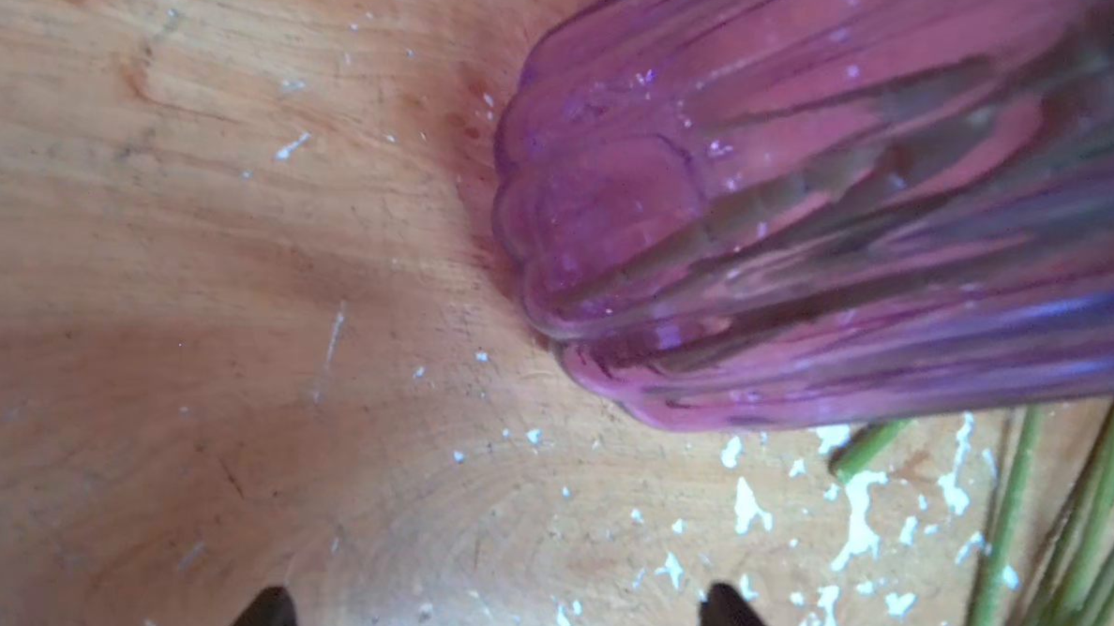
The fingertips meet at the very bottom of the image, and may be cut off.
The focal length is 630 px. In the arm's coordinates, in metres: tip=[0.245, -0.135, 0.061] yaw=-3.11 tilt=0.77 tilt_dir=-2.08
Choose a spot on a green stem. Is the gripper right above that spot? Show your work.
Green stem: pixel (981, 620)
Spot straight below the gripper: (384, 544)
Error right in the picture ≈ 0.217 m
Error up in the picture ≈ -0.047 m
Picture right, in the arm's axes = (cos(yaw), sin(yaw)) = (cos(-3.11), sin(-3.11)) = (-1.000, -0.032)
Picture up, in the arm's axes = (-sin(yaw), cos(yaw)) = (0.032, -1.000)
Move = error right × picture right + error up × picture up = 0.217 × (-1.000, -0.032) + (-0.047) × (0.032, -1.000) = (-0.219, 0.040) m
New position = tip + move = (0.245, -0.135) + (-0.219, 0.040) = (0.026, -0.095) m
Length of the move = √((-0.219)² + 0.040²) = 0.223 m
Lined up (within 0.02 m)? 0.223 ≥ 0.02, so no
